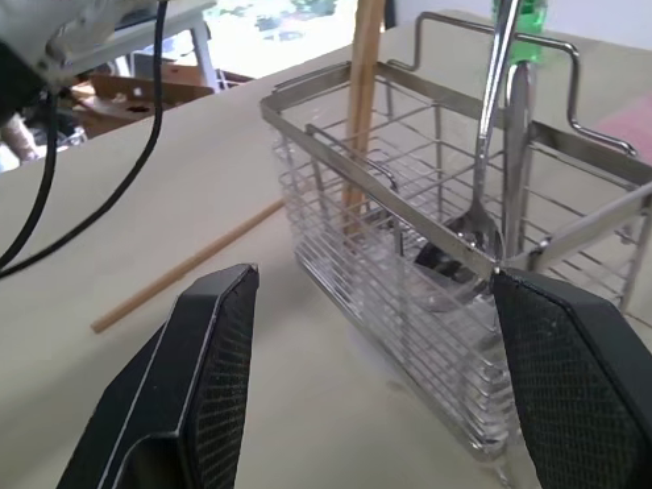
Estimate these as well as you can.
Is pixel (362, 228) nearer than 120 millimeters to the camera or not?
no
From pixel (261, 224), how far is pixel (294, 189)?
Best guess: 119 millimeters.
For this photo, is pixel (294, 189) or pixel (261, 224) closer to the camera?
Pixel (294, 189) is nearer the lens.
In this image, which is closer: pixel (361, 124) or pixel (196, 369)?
Should be pixel (196, 369).
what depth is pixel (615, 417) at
Its depth is about 62 millimeters.
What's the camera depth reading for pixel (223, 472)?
Pixel (223, 472) sits about 69 millimeters away.
